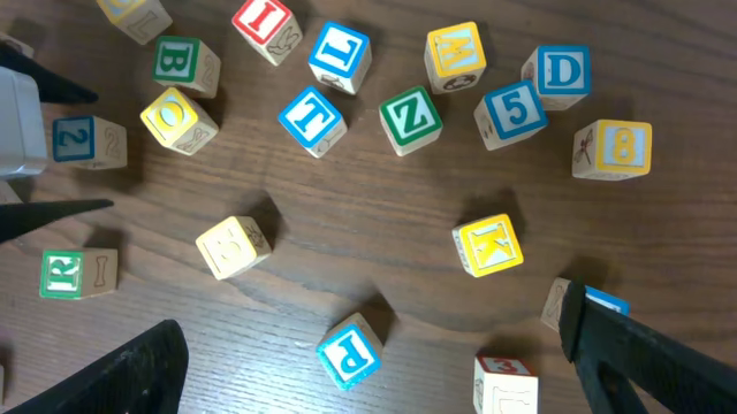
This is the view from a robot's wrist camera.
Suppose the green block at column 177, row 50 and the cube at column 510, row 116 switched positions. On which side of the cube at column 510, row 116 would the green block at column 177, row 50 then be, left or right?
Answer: right
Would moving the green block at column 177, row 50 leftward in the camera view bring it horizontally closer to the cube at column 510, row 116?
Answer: no
